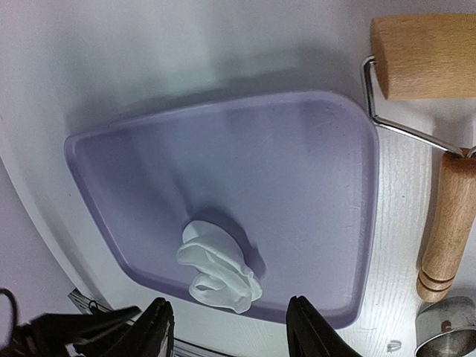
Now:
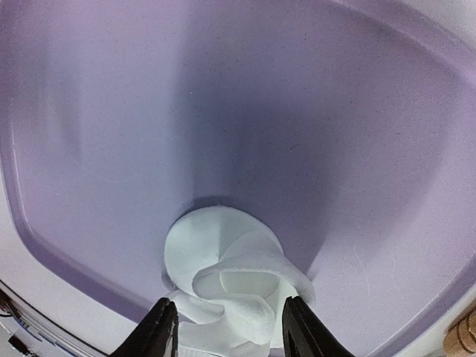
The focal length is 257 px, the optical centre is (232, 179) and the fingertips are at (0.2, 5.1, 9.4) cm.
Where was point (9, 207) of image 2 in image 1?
[114, 257]
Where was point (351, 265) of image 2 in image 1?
[270, 234]
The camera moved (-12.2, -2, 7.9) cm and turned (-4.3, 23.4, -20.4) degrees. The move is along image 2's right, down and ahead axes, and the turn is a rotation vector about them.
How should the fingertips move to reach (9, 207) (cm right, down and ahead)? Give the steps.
Same point in image 1: (114, 257)
Lens distortion: too large to triangulate
Depth by eye ≈ 15.1 cm
Right of the camera ≈ -18.0 cm
Down from the camera ≈ 2.2 cm
From the fingertips = (right, down, depth) - fingertips = (-18.0, 2.2, 15.1) - (0.2, 5.1, 9.4) = (-18.2, -2.9, 5.7) cm
If I closed now, would that point be between the fingertips? no
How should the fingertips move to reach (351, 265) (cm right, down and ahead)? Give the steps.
Same point in image 1: (270, 234)
Lens distortion: noticeable, but triangulation still works here
Corrected for the turn = (270, 234) rotated by (4.3, -23.4, 20.4) degrees = (147, 207)
Disparity in x = 147 - 351 = -204 px
Pixels from centre = 147 - 232 = -85 px
Depth = (focal length * move right - pixels from centre * move ahead) / disparity = (257 * (-12.2) - (-85) * 7.9) / (-204) = (-3135.4 - (-671.5)) / (-204) = -2463.9 / (-204) = 12.1 cm
Right of the camera ≈ 6.3 cm
Down from the camera ≈ 4.6 cm
From the fingertips = (right, down, depth) - fingertips = (6.3, 4.6, 12.1) - (0.2, 5.1, 9.4) = (6.1, -0.5, 2.7) cm
If I closed now, would that point be between the fingertips? no
